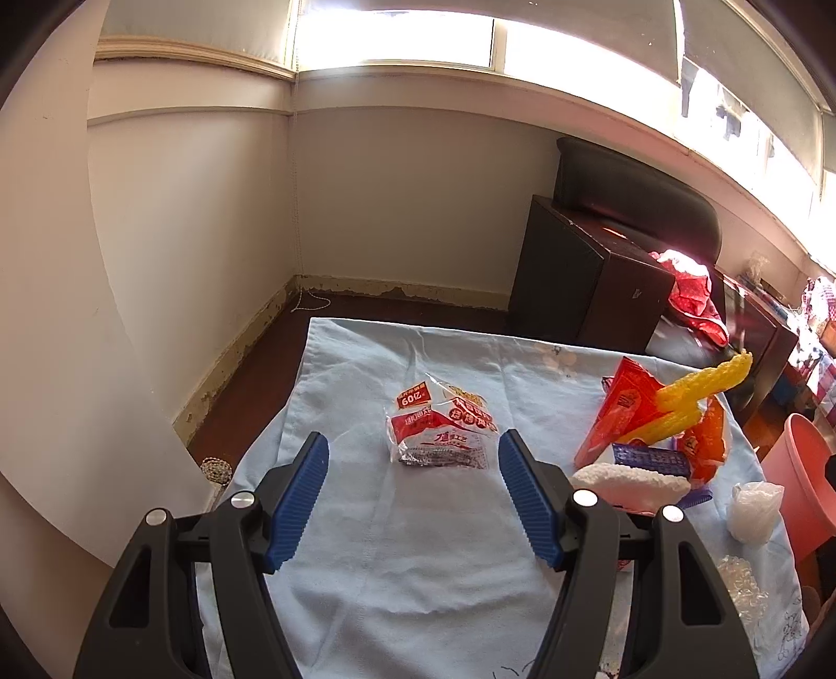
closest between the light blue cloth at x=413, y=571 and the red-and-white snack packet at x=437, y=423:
the light blue cloth
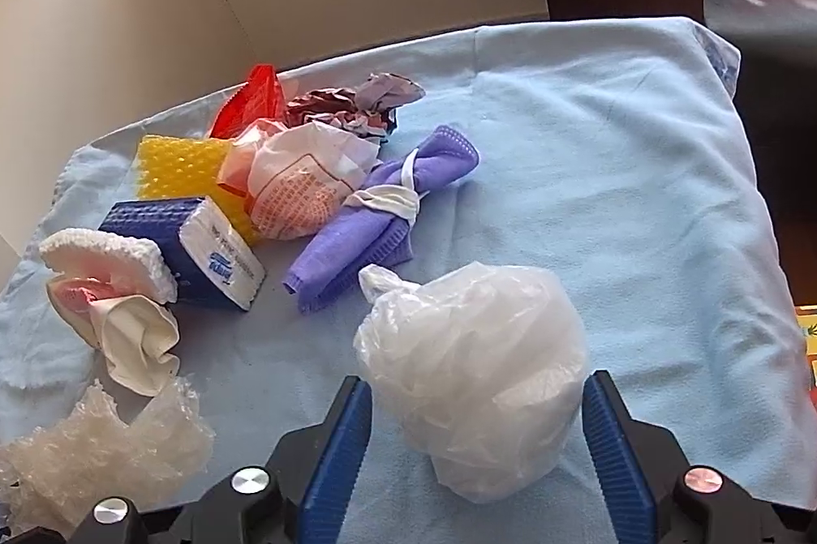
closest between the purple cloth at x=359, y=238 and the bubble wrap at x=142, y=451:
the bubble wrap
